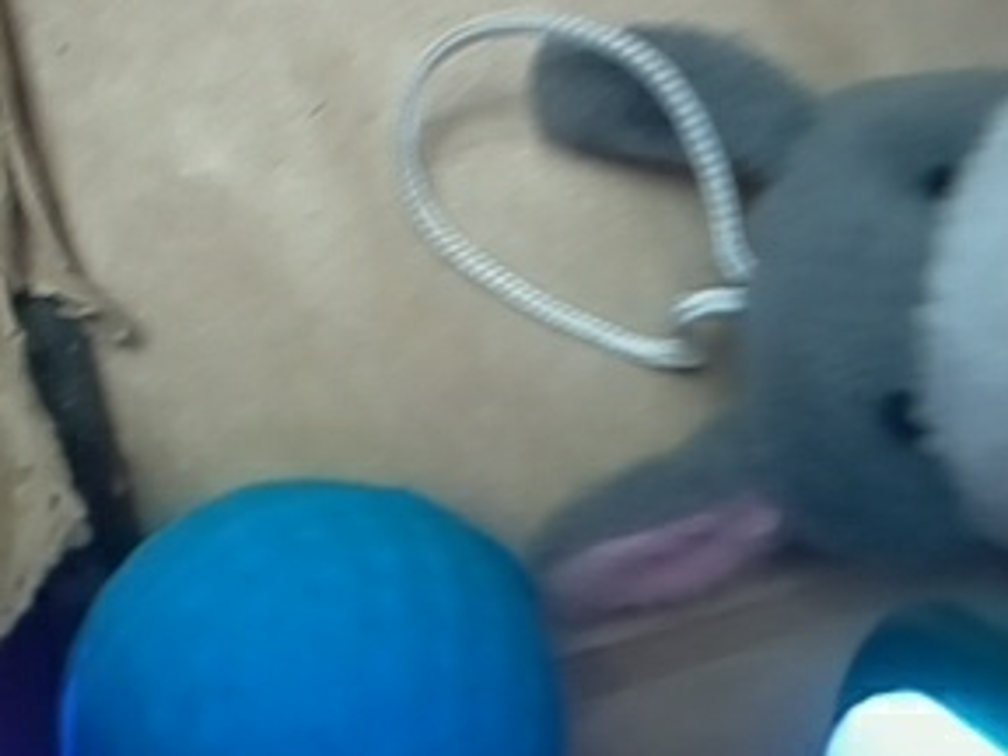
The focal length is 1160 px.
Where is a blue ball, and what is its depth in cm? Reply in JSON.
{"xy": [316, 722], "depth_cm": 8.0}
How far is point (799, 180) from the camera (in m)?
0.089
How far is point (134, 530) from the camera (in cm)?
11.3
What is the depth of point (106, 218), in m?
0.115
